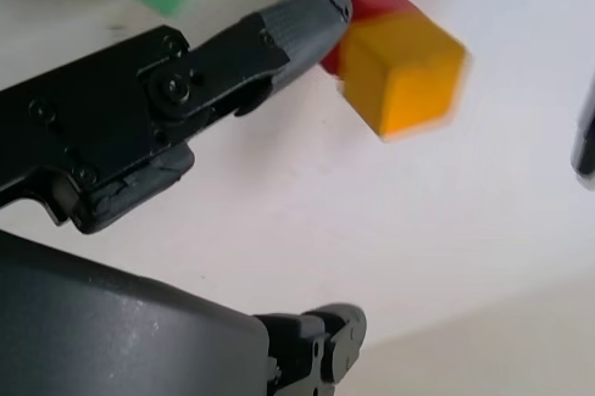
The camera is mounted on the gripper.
[INFO] width of the yellow block at pixel (401, 63) in scene: 6.4cm.
[INFO] sensor-to-yellow block at pixel (401, 63) distance: 24.6cm.
